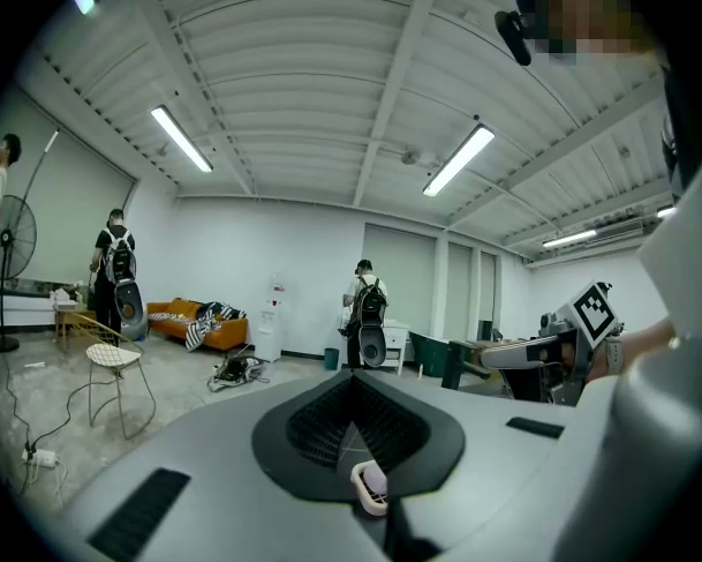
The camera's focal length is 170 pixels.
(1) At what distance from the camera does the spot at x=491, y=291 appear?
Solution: around 356.8 centimeters
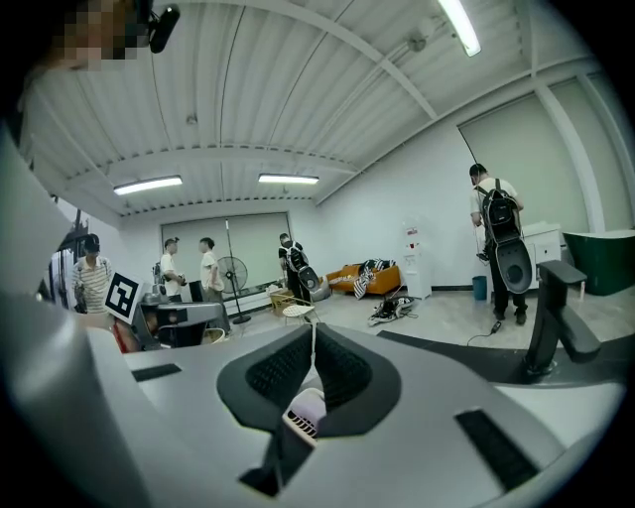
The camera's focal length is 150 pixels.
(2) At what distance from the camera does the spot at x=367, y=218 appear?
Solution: around 335.4 centimeters
